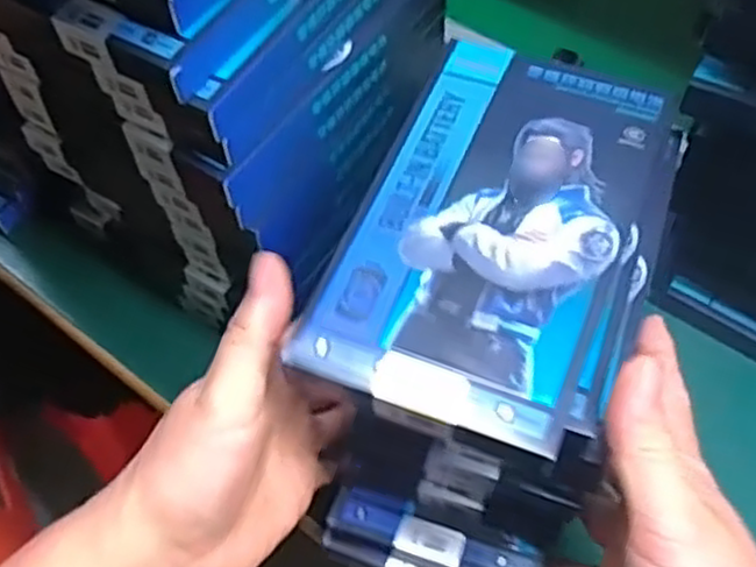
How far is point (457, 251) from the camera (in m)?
0.296
